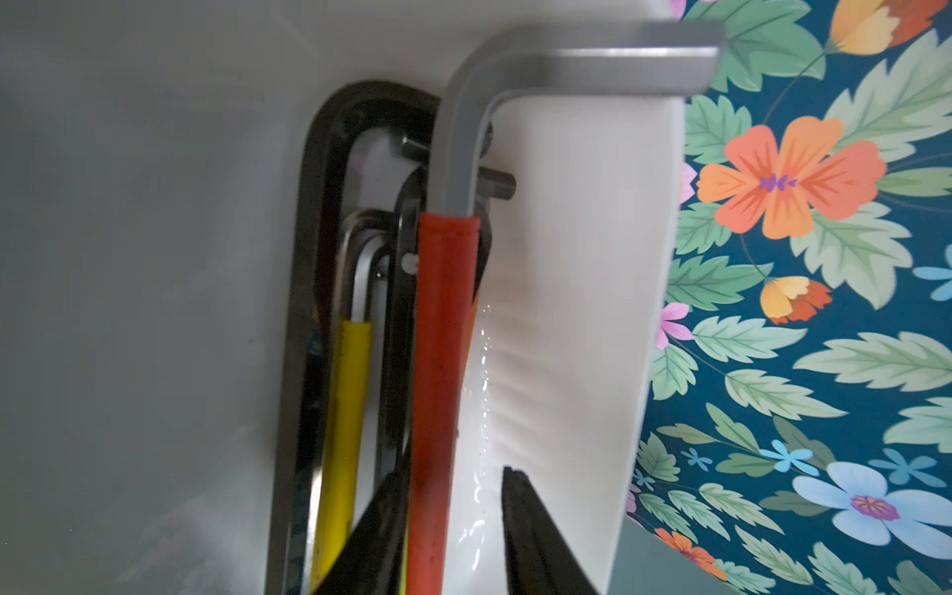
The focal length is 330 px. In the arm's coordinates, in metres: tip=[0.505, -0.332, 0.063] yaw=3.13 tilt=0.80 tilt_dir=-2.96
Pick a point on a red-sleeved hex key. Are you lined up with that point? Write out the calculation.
Red-sleeved hex key: at (443, 335)
Going straight down, the gripper lands at: (462, 487)
Error right in the image ≈ -0.004 m
Error up in the image ≈ 0.044 m
Image right, in the arm's axes = (cos(yaw), sin(yaw)) = (cos(3.13), sin(3.13)) = (-1.000, 0.012)
Image up, in the arm's axes = (-sin(yaw), cos(yaw)) = (-0.012, -1.000)
Move = error right · image right + error up · image up = -0.004 · (-1.000, 0.012) + 0.044 · (-0.012, -1.000) = (0.003, -0.044) m
New position = tip + move = (0.505, -0.332) + (0.003, -0.044) = (0.508, -0.376) m
Length of the move = √(0.003² + (-0.044)²) = 0.044 m
Lined up (within 0.02 m)? 0.044 ≥ 0.02, so no
